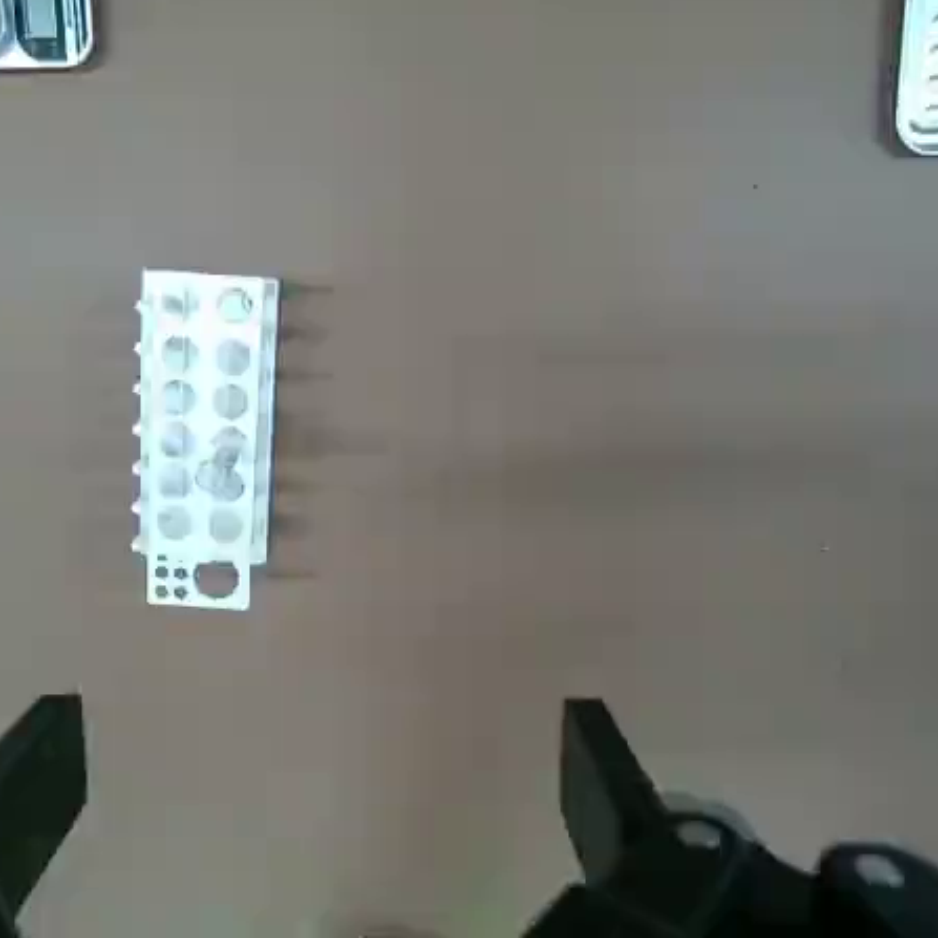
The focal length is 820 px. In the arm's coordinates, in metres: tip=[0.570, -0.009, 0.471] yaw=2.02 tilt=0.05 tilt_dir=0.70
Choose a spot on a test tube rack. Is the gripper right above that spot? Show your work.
Test tube rack: at (202, 435)
Going straight down, the gripper lands at: (362, 403)
Offset right in the image ≈ -0.104 m
Offset up in the image ≈ -0.009 m
Image right, in the arm's axes = (cos(yaw), sin(yaw)) = (cos(2.02), sin(2.02)) = (-0.434, 0.901)
Image up, in the arm's axes = (-sin(yaw), cos(yaw)) = (-0.901, -0.434)
Move = offset right * image right + offset up * image up = -0.104 * (-0.434, 0.901) + (-0.009) * (-0.901, -0.434) = (0.053, -0.090) m
Goal = tip + move = (0.570, -0.009) + (0.053, -0.090) = (0.623, -0.099) m
Distance to move = sqrt(0.053^2 + (-0.090)^2) = 0.104 m
Lined up (within 0.02 m)? 0.104 >= 0.02, so no
